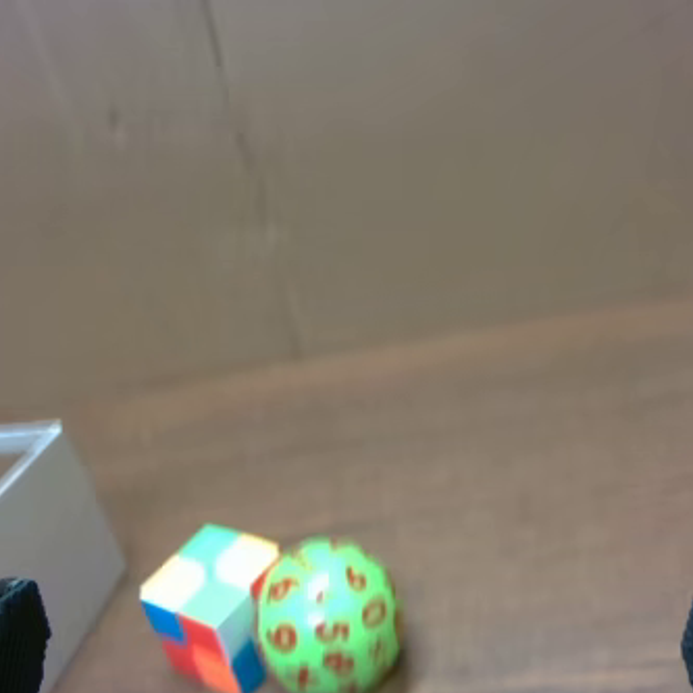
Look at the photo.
If things can only be pushed leftward in the camera's view, which of the green numbered ball near x=327, y=604 or the colourful puzzle cube near x=198, y=596 should be pushed to widen the gap between them?
=> the colourful puzzle cube
A person faces the camera. To push the colourful puzzle cube near x=198, y=596 toward the green numbered ball near x=327, y=604, which way should they slide it, their left or right?
=> left
